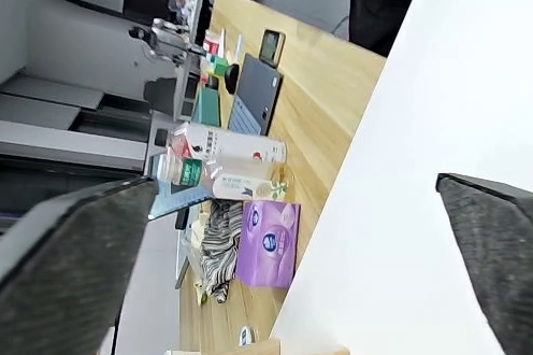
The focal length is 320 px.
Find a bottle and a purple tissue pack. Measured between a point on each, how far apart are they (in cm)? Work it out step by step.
Bottle: at (244, 183), depth ≈ 52.9 cm
Purple tissue pack: at (265, 264), depth ≈ 47.3 cm
Difference across the image ≈ 12.2 cm
Depth difference = 52.9 - 47.3 = 5.6 cm
Total distance = sqrt(difference across the image^2 + depth difference^2) = sqrt(12.2^2 + 5.6^2) = 13.4 cm
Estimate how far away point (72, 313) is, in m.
0.063
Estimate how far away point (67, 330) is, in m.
0.063
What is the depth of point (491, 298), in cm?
7.4
